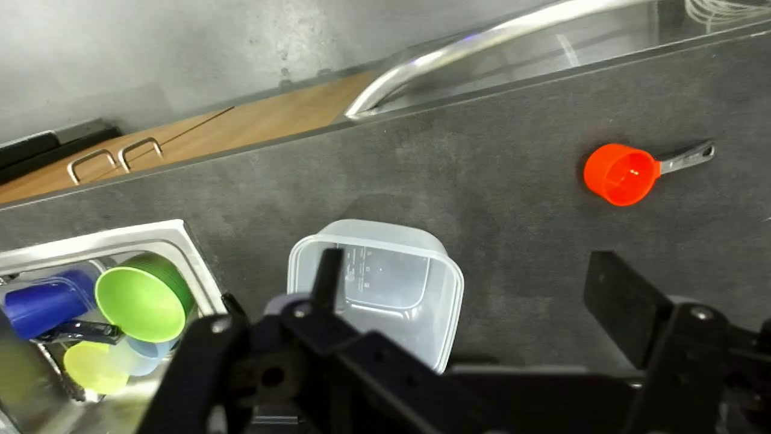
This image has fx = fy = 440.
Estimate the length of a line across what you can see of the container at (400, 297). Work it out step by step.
Physical size: about 16.5 cm
Edge pixels: (308, 236), (458, 315)
Size in pixels = sqrt((458 - 308)^2 + (315 - 236)^2) = 170 px
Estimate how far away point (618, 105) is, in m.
0.414
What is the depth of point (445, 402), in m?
0.074
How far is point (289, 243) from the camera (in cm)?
53.3
